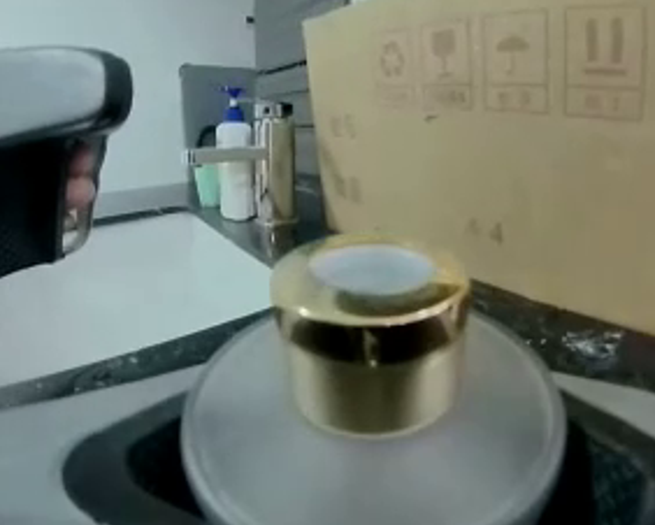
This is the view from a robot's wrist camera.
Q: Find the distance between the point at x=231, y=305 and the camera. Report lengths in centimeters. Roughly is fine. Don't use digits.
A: Thirty-one centimetres.
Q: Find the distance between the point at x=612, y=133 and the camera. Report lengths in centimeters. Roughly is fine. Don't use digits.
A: Sixteen centimetres.
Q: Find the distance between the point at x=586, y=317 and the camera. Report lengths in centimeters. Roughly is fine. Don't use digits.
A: Twenty-three centimetres.
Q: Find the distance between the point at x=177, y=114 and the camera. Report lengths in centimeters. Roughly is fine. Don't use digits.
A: Two hundred twenty-nine centimetres.
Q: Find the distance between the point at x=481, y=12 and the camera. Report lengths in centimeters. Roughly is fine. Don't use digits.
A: Nineteen centimetres.
